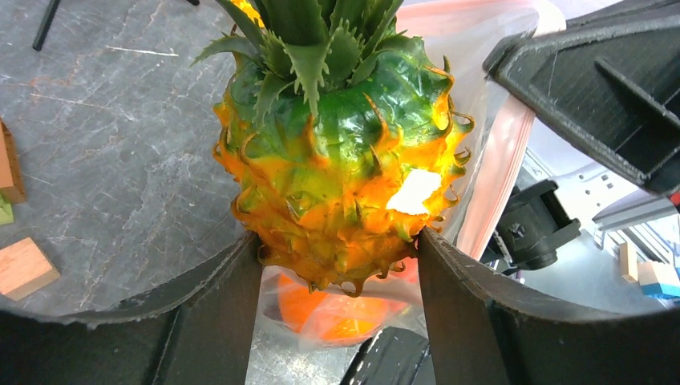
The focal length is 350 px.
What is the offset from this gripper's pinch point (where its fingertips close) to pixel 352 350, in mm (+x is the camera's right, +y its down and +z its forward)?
(9, 142, 203)

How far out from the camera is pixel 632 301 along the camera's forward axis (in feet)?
2.01

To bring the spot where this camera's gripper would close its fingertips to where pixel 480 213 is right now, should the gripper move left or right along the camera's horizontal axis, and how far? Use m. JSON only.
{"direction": "right", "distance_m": 0.059}

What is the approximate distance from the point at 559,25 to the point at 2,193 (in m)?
0.36

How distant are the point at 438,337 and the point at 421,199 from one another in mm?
45

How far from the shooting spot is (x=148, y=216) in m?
0.32

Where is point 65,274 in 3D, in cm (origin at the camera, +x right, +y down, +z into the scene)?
(-22.3, 6.5, 27.2)

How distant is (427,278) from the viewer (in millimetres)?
126

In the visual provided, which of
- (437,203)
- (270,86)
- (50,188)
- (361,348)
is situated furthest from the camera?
(361,348)

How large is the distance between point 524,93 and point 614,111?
0.139 ft

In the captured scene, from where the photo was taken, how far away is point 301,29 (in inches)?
3.60

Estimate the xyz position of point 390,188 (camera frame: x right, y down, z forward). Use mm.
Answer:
(14, -1, 108)

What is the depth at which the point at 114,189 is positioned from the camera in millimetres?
313

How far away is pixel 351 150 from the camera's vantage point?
98 mm

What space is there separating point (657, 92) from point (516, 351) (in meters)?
0.13

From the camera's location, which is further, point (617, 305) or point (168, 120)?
point (617, 305)

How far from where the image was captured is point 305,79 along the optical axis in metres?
0.09

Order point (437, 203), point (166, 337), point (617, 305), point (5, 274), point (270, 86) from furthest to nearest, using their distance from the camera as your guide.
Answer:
point (617, 305) > point (5, 274) > point (437, 203) > point (270, 86) > point (166, 337)

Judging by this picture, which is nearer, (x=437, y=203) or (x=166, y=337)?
(x=166, y=337)

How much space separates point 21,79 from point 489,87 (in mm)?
402

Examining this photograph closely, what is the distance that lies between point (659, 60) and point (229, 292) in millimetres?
165

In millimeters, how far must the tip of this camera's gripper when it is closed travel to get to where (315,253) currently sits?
31

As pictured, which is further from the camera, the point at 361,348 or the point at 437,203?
the point at 361,348

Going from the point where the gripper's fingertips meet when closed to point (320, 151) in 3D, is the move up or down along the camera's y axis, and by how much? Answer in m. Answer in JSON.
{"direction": "up", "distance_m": 0.030}

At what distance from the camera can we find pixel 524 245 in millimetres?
356

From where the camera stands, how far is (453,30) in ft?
0.46

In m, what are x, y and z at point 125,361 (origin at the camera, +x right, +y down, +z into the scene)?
(-0.035, 0.026, 0.054)
